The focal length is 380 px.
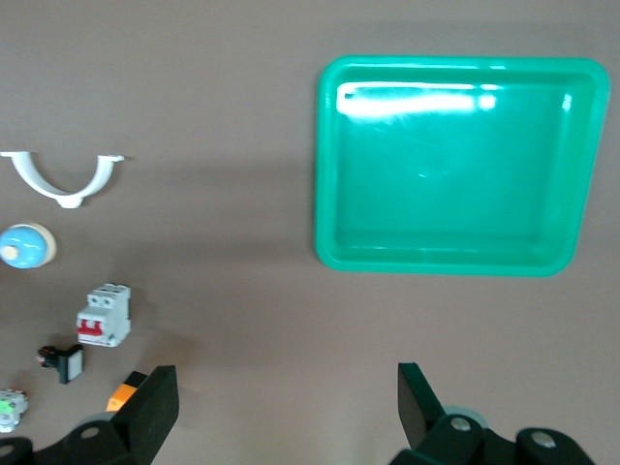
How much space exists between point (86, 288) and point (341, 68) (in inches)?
18.58

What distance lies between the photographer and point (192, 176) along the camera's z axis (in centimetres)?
49.9

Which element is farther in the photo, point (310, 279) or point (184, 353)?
point (184, 353)

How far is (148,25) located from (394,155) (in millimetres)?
342

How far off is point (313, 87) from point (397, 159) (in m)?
0.139

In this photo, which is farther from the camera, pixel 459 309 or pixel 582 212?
pixel 459 309

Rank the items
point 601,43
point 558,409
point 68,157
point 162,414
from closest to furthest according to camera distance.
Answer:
point 162,414 < point 601,43 < point 68,157 < point 558,409

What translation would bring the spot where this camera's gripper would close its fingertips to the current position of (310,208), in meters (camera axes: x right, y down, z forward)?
(0.008, -0.094, 0.339)

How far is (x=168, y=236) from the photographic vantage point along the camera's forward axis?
20.59 inches

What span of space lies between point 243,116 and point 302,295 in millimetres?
256

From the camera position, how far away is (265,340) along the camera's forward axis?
558 millimetres

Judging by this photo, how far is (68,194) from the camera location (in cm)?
50.2

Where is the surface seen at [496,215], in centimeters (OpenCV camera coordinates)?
(24.4, -2.5, 49.4)

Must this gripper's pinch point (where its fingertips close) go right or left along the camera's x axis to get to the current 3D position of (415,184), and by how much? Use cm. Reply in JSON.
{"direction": "right", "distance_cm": 14.5}

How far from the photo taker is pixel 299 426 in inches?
23.49

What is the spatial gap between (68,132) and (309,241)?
35.1cm

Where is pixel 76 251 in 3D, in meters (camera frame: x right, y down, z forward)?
(-0.340, 0.025, 0.535)

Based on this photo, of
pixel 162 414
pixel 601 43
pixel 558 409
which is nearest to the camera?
pixel 162 414

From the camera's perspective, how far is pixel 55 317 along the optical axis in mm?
565

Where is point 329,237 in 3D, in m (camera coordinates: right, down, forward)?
(0.023, 0.005, 0.495)

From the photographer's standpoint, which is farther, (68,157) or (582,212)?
(68,157)

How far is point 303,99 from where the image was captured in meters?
0.467

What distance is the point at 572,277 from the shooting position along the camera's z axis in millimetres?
511

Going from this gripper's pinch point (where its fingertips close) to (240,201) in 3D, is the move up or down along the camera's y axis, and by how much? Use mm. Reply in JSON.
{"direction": "up", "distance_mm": 103}

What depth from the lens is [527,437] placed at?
9.6 cm

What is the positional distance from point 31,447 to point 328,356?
1.597 feet

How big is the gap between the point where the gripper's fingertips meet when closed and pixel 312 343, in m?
0.405
